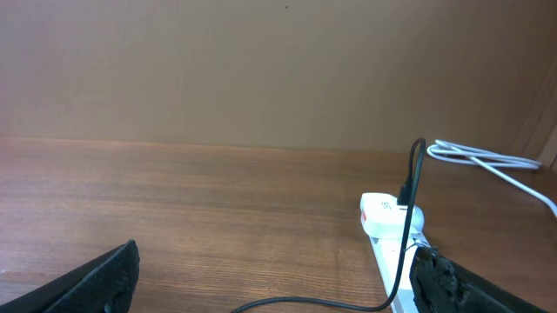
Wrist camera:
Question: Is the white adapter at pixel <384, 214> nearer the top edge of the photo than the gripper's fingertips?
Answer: Yes.

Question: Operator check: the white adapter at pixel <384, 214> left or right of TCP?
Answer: Right.

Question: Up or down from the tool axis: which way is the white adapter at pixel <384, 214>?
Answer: Down.

